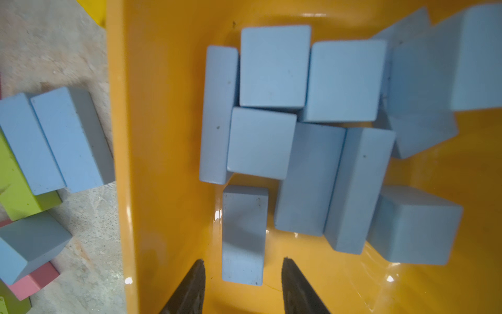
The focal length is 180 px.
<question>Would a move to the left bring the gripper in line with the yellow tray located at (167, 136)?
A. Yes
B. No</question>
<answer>A</answer>
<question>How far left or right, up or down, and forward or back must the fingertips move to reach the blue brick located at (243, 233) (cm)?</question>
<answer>Left: 0.1 centimeters, then up: 0.3 centimeters, then forward: 1.8 centimeters.</answer>
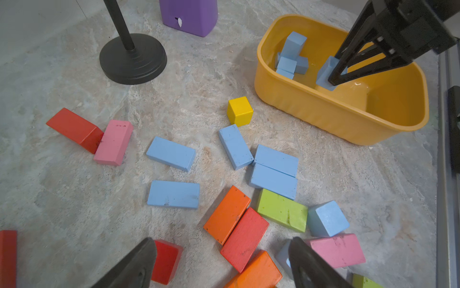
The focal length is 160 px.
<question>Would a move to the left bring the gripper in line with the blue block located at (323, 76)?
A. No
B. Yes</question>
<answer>A</answer>
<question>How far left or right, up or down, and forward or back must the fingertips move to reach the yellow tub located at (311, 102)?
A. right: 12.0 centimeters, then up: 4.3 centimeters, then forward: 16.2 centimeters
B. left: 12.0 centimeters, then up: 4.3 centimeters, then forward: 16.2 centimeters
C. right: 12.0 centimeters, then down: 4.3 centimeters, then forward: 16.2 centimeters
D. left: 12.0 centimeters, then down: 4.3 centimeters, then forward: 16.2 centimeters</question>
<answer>A</answer>
